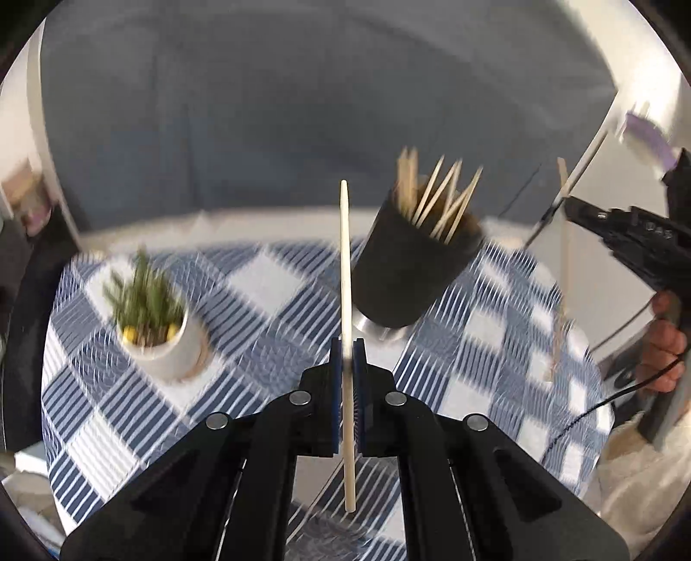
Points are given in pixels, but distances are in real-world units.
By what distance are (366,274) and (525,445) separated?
0.344 meters

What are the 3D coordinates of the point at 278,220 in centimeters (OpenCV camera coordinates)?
(-10.7, -9.8, 41.1)

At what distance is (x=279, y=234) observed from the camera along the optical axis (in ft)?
1.336

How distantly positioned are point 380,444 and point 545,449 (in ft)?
1.380

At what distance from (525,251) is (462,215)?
47.2 centimetres

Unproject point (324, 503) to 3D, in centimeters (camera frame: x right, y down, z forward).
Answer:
(-1.9, 20.8, 18.3)

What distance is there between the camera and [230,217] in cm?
37.7

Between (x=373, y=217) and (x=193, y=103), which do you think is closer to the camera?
(x=193, y=103)

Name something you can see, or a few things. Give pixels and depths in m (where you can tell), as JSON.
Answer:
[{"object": "blue-and-white checked tablecloth", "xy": [268, 276], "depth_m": 0.325}, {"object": "dark holder", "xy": [404, 276], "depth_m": 0.245}, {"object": "green plant", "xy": [158, 328], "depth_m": 0.174}, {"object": "pale chopstick", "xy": [346, 259]}]

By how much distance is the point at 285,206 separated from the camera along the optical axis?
400 mm

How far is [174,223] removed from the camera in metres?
0.341

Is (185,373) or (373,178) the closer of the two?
(185,373)

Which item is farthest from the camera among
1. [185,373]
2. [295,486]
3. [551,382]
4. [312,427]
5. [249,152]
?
[551,382]

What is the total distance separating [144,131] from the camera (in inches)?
8.36

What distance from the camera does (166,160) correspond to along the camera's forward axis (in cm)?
25.7

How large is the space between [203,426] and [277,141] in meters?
0.331

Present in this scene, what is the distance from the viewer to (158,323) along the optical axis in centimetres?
17.2

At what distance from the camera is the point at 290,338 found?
0.284 meters
